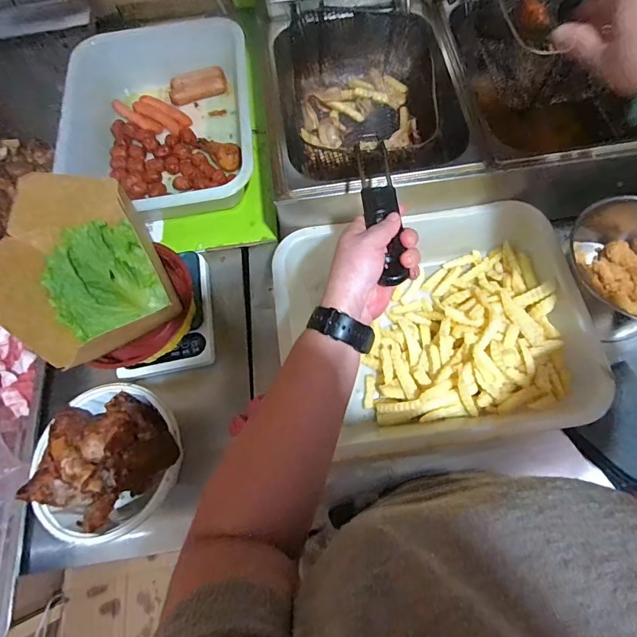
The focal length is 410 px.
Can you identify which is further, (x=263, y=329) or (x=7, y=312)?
(x=263, y=329)

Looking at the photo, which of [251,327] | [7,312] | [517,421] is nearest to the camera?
[7,312]

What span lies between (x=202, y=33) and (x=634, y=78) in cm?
76.8

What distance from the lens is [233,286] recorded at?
2.214 ft

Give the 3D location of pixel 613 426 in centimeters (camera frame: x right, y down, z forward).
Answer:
(38.2, 13.7, 53.1)

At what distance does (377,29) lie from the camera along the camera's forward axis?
1.941 ft

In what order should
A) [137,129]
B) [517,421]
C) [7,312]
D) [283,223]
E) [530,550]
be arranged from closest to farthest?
[530,550], [7,312], [517,421], [283,223], [137,129]

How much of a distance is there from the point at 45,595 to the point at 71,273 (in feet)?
3.194

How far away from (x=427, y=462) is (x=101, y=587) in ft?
3.854

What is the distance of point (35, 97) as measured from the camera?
3.155 feet

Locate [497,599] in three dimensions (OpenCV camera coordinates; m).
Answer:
(0.084, 0.130, 0.201)

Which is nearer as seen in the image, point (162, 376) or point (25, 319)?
point (25, 319)

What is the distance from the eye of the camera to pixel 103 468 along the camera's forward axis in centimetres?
44.8

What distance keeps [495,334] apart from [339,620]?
1.327ft

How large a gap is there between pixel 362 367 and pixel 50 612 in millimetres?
1111

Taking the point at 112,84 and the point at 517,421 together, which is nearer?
the point at 517,421

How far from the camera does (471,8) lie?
1.917ft

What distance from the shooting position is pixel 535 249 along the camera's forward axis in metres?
0.537

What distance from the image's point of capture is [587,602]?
0.621 feet

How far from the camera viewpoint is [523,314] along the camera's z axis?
1.766ft

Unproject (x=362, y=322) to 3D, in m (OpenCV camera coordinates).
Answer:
(0.038, 0.001, 0.356)

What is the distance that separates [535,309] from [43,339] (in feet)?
2.011

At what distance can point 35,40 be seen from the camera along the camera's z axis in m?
0.899
